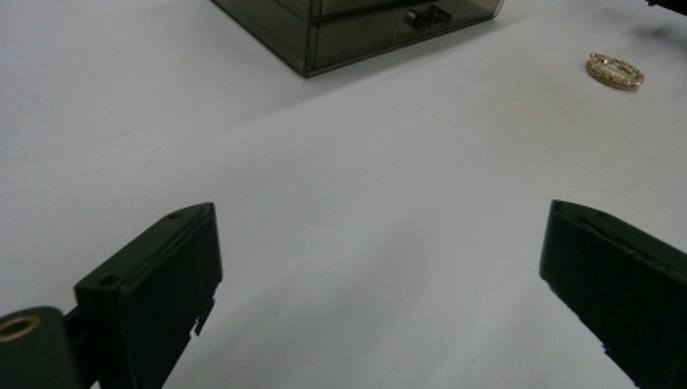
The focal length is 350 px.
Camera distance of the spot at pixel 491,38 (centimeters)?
31.1cm.

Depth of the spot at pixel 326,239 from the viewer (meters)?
Roughly 0.149m from the viewpoint.

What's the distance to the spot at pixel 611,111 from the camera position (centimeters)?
Looks like 26.1cm.

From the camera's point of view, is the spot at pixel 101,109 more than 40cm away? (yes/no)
No

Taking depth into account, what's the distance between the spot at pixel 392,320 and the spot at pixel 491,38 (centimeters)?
About 28.3cm apart.

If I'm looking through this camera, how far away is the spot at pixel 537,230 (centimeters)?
Around 17.1cm.

